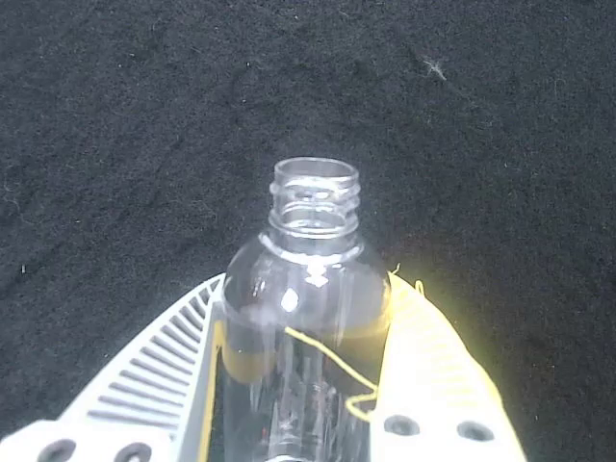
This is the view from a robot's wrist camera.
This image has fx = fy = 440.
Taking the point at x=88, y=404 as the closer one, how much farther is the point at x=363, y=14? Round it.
15 centimetres.
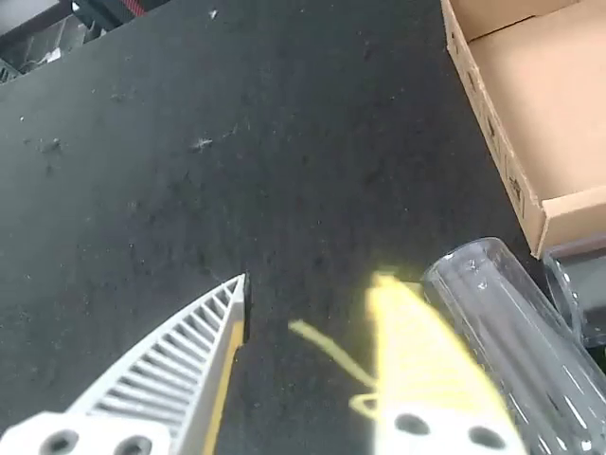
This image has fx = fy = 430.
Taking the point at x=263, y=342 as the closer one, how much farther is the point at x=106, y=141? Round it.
18 centimetres.
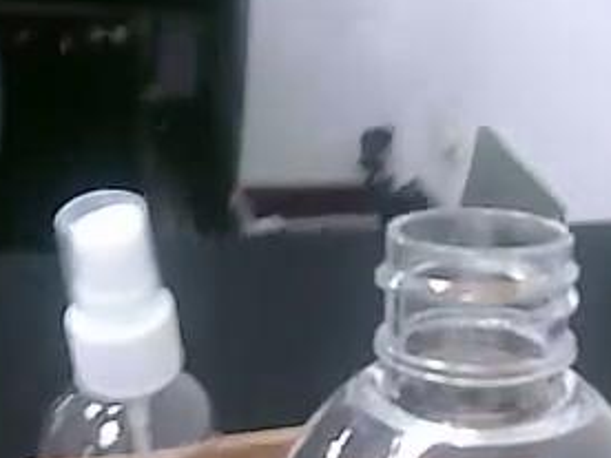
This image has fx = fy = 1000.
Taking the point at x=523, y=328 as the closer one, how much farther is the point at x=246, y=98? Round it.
181 centimetres.
